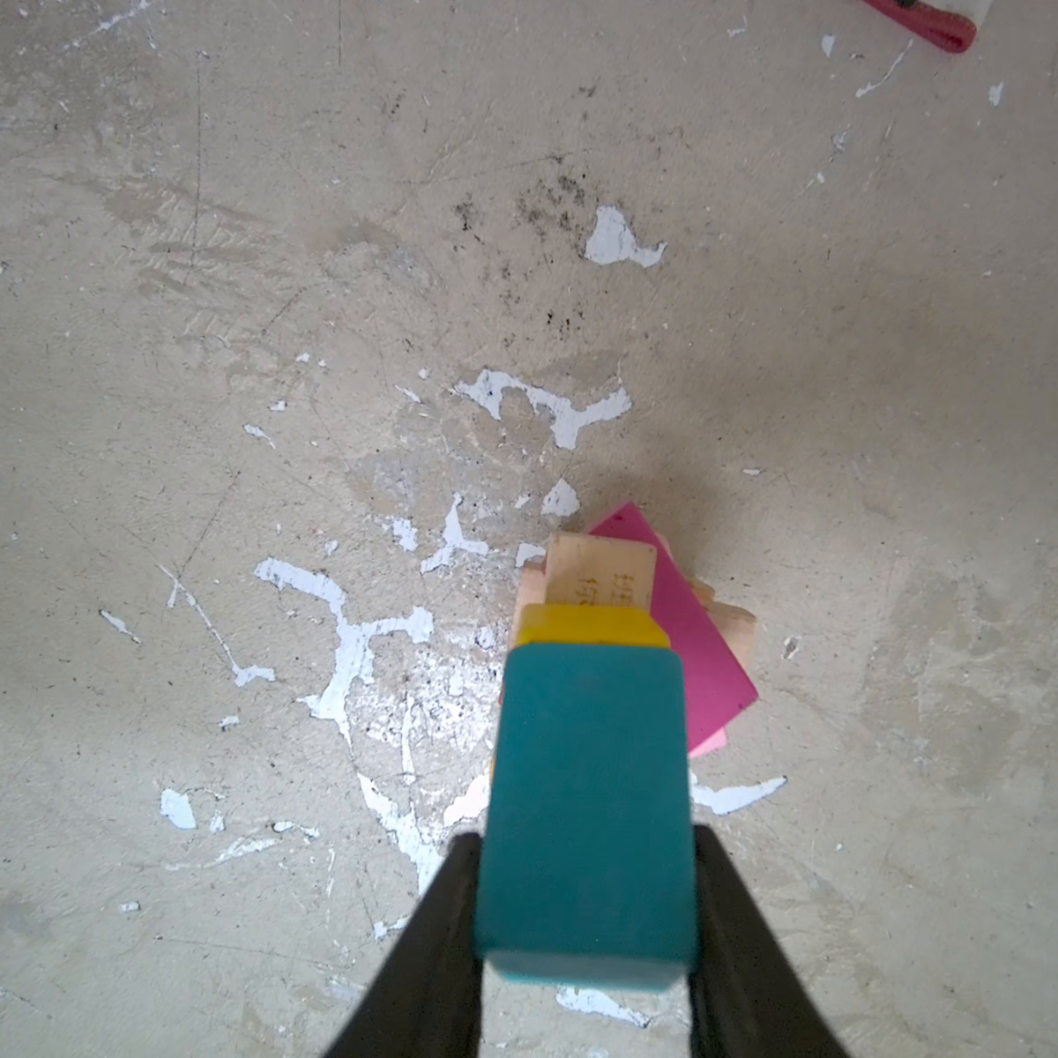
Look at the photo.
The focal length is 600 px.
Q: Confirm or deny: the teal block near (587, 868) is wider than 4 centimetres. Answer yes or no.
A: no
